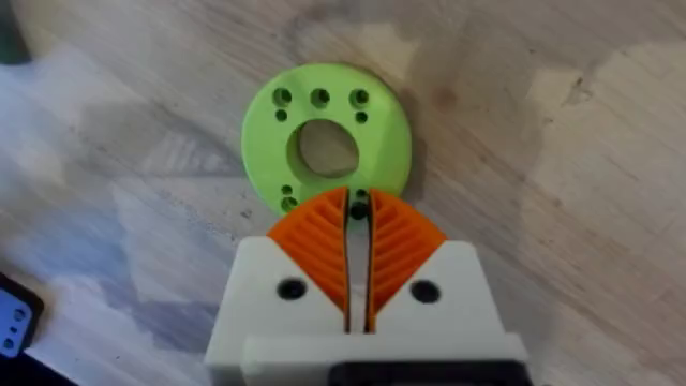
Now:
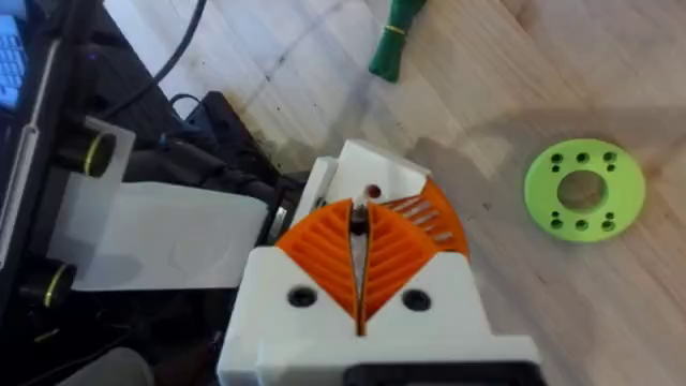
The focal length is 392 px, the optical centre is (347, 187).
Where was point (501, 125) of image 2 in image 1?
[202, 83]
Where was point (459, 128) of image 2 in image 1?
[149, 105]
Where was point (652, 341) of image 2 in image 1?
[513, 324]
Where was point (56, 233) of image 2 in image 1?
out of view
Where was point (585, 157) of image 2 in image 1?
[324, 97]
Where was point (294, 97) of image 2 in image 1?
out of view
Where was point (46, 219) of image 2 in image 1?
out of view
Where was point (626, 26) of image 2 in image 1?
out of view
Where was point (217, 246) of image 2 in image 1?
out of view
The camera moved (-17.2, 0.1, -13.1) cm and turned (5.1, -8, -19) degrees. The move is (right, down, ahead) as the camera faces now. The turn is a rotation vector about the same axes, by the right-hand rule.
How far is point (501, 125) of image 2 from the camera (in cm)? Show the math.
Match in image 1: (202, 83)
Lens distortion: small
Corrected for the turn = (202, 83) rotated by (-5.1, 8, 19) degrees = (296, 92)
Shift in x = 296 - 501 = -205 px
Pixels from centre = 296 - 347 = -51 px
Depth = (focal length * move right - pixels from centre * move ahead) / shift = (392 * (-17.2) - (-51) * (-13.1)) / (-205) = (-6742.4 - 668.1) / (-205) = -7410.5 / (-205) = 36.1 cm
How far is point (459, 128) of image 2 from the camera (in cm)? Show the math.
Match in image 1: (149, 105)
Lens distortion: small
Corrected for the turn = (149, 105) rotated by (-5.1, 8, 19) degrees = (244, 97)
Shift in x = 244 - 459 = -215 px
Pixels from centre = 244 - 347 = -103 px
Depth = (focal length * move right - pixels from centre * move ahead) / shift = (392 * (-17.2) - (-103) * (-13.1)) / (-215) = (-6742.4 - 1349.3) / (-215) = -8091.7 / (-215) = 37.6 cm
